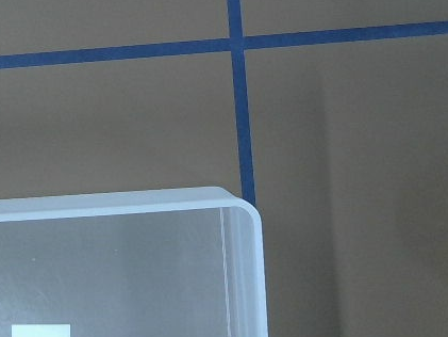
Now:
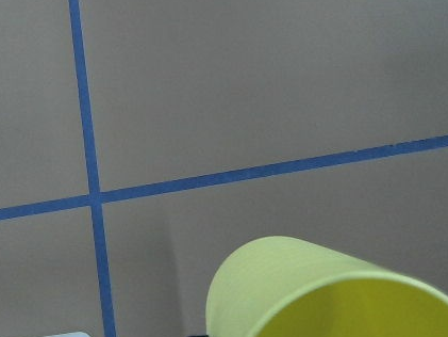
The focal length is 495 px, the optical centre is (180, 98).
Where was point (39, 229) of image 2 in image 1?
[169, 72]
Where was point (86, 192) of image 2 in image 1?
[226, 35]
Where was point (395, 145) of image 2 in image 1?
out of view
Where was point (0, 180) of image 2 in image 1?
[120, 11]
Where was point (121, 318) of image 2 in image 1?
[262, 176]
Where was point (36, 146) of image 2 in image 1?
out of view
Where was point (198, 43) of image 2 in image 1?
out of view
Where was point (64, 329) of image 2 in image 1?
[196, 182]
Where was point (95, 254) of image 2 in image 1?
[234, 105]
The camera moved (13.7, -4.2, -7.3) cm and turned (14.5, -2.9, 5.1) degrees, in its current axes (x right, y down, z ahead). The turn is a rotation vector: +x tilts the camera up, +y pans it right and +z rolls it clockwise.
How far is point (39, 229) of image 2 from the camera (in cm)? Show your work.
Match in image 1: (169, 72)
Lens distortion: small
Corrected for the turn = (169, 72) rotated by (-14.5, 2.9, -5.1) degrees = (198, 198)
Disparity in x = 198 − 39 = 159 px
Pixels from centre = 198 − 180 = 18 px
Depth = (focal length × move right − pixels from centre × move ahead) ÷ disparity = (495 × 13.7 − 18 × (-7.3)) ÷ 159 = (6781.5 − (-131.4)) ÷ 159 = 6912.9 ÷ 159 = 43.5 cm
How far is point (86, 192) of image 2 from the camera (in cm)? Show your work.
Match in image 1: (226, 35)
Lens distortion: small
Corrected for the turn = (226, 35) rotated by (-14.5, 2.9, -5.1) degrees = (251, 156)
Disparity in x = 251 − 86 = 165 px
Pixels from centre = 251 − 180 = 71 px
Depth = (focal length × move right − pixels from centre × move ahead) ÷ disparity = (495 × 13.7 − 71 × (-7.3)) ÷ 165 = (6781.5 − (-518.3)) ÷ 165 = 7299.8 ÷ 165 = 44.2 cm
